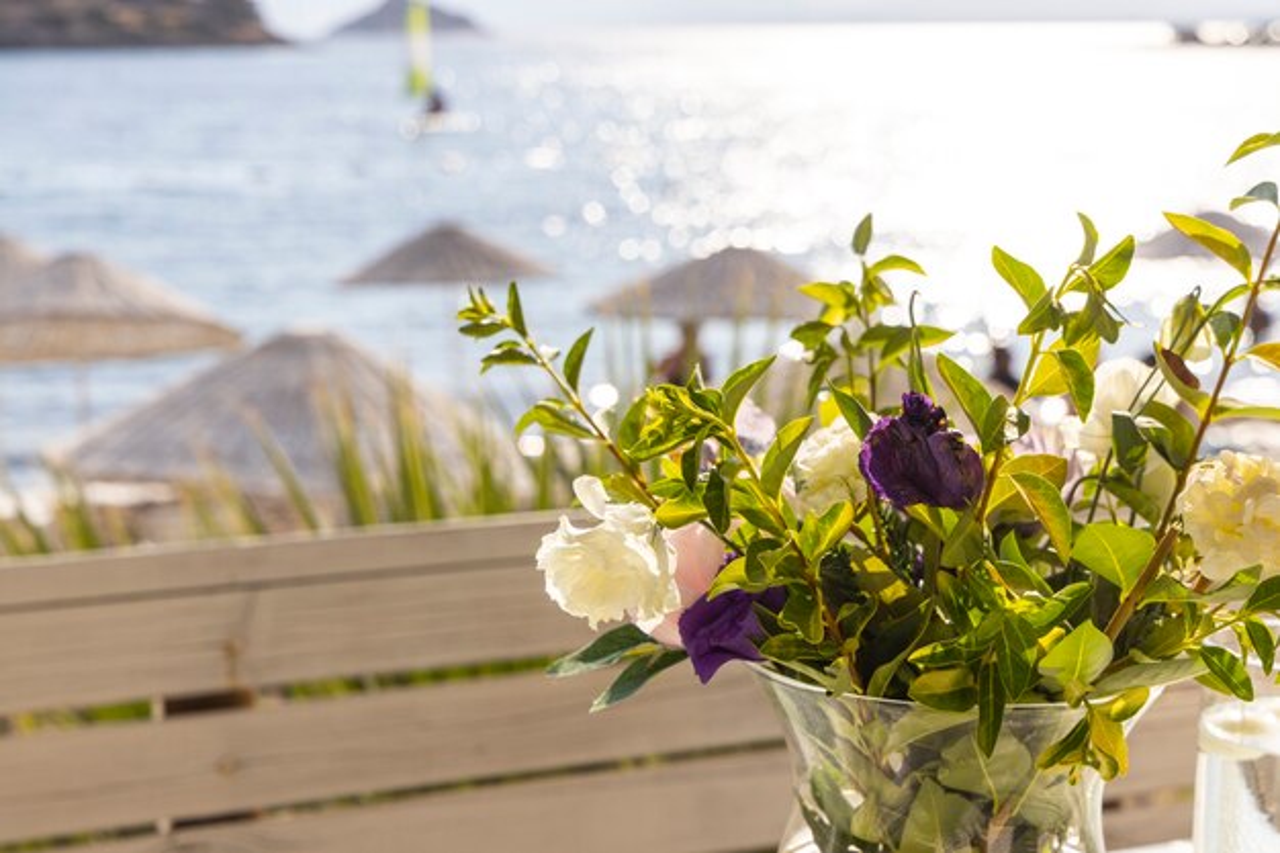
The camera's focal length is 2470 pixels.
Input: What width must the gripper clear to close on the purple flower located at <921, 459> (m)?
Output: 0.06
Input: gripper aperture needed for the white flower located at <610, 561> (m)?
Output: 0.07
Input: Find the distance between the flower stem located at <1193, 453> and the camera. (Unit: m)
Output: 1.33
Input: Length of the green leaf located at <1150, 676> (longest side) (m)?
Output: 0.06
